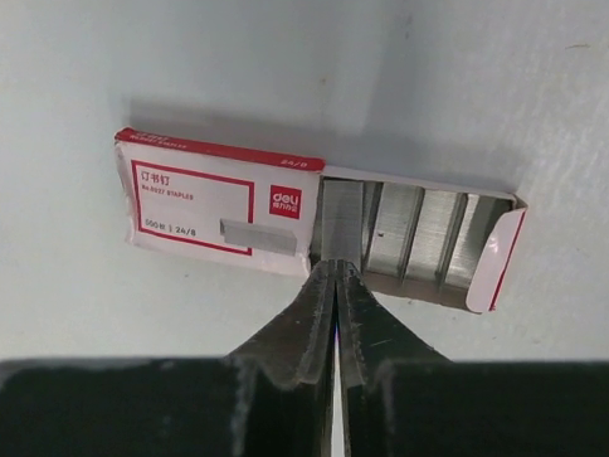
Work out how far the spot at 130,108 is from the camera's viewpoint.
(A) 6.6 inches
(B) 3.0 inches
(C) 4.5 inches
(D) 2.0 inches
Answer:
A
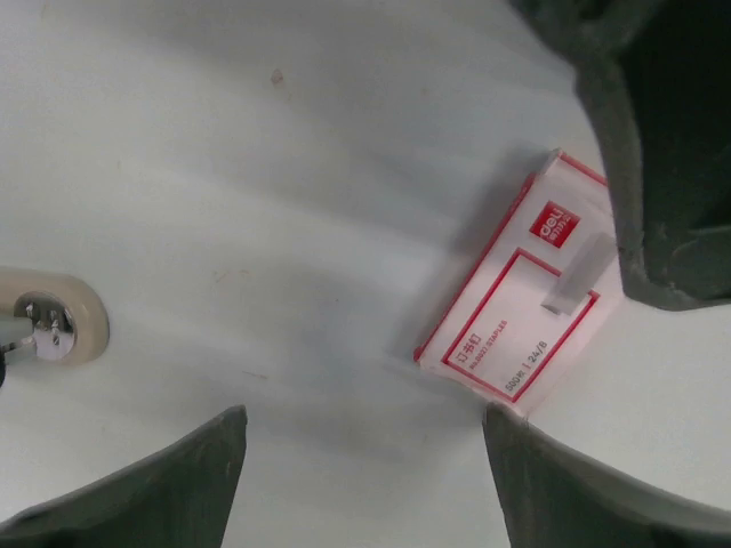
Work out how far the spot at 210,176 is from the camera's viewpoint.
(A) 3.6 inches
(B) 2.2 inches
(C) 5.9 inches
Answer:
C
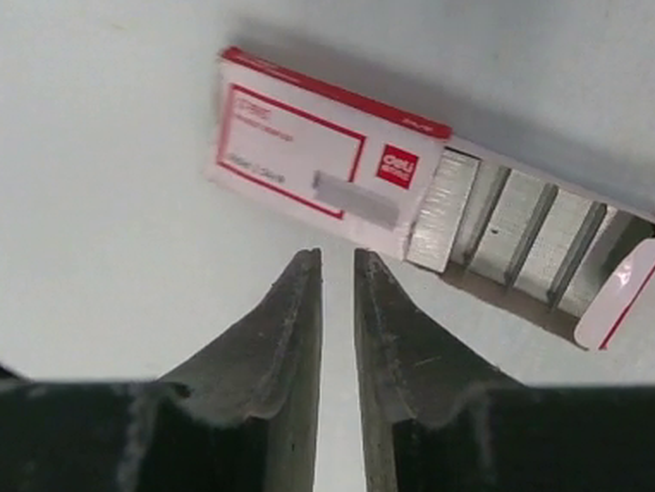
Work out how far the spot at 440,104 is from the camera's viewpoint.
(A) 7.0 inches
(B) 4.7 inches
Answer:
A
